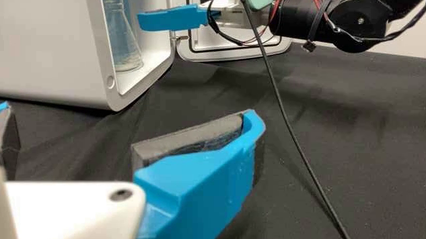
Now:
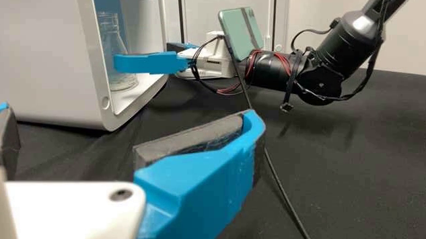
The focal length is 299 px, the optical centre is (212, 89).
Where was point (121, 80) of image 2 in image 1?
[126, 61]
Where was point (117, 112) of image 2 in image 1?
[122, 92]
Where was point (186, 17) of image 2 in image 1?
out of view
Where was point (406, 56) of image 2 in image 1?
out of view
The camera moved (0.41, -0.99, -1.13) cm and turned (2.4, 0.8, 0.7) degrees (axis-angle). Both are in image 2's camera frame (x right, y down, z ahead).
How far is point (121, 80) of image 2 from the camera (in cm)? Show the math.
Match in image 1: (126, 61)
Lens distortion: small
Corrected for the turn = (126, 61) rotated by (-2.4, -0.8, -0.7) degrees = (121, 75)
Parallax in y = 75 − 80 = -5 px, too small to triangulate
Estimated depth ≈ 55.1 cm
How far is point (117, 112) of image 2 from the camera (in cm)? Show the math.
Match in image 1: (122, 92)
Lens distortion: small
Corrected for the turn = (122, 92) rotated by (-2.4, -0.8, -0.7) degrees = (117, 106)
Parallax in y = 106 − 112 = -6 px, too small to triangulate
Estimated depth ≈ 46.5 cm
